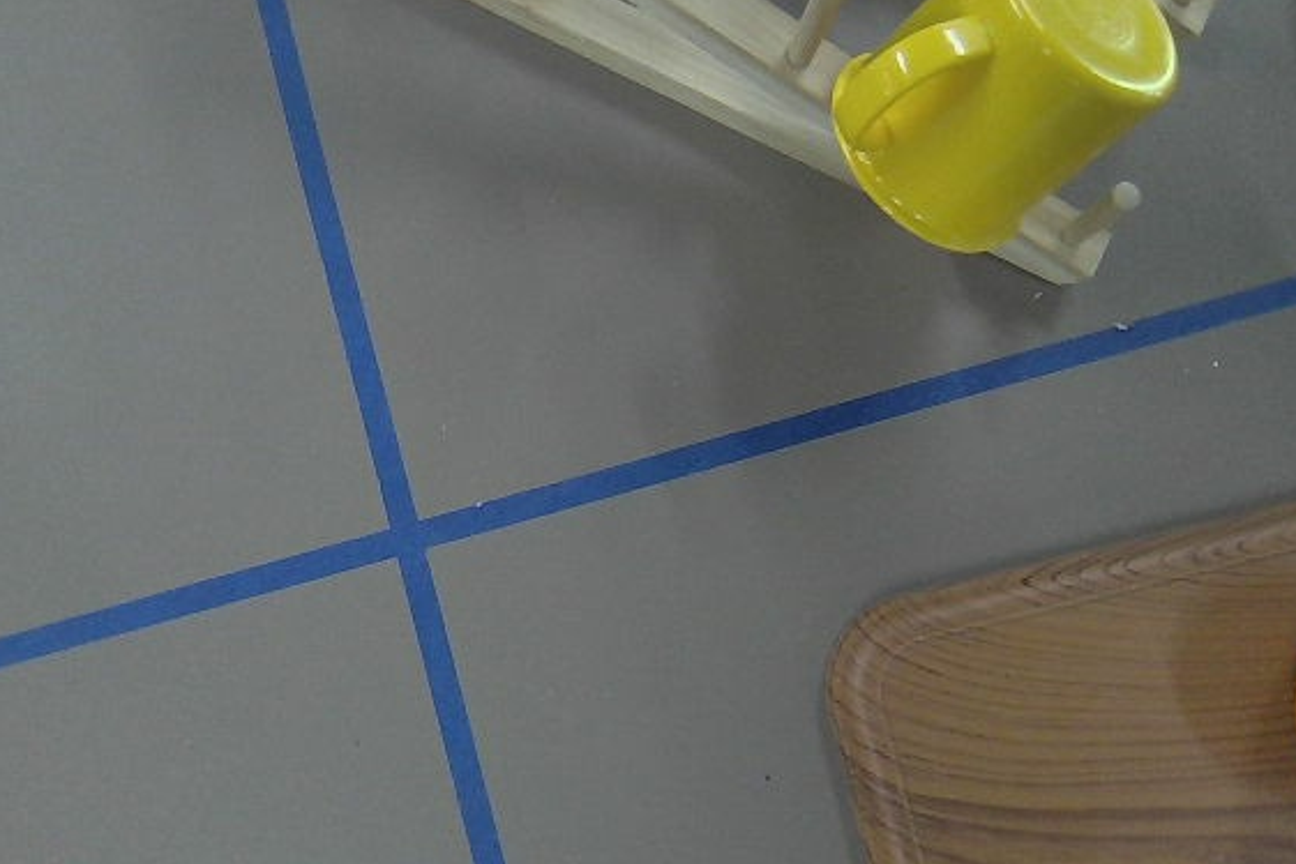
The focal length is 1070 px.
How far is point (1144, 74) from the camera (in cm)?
28.2
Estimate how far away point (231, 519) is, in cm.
37.4
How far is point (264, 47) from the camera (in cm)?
39.8
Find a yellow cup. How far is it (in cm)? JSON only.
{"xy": [1038, 54], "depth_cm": 27.5}
